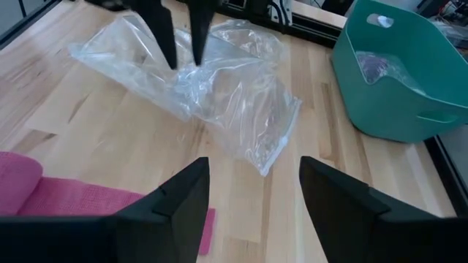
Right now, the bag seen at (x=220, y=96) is 294 mm from the gripper tips.
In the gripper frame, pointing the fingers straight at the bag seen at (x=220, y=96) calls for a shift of 32 mm to the left and 28 mm down.
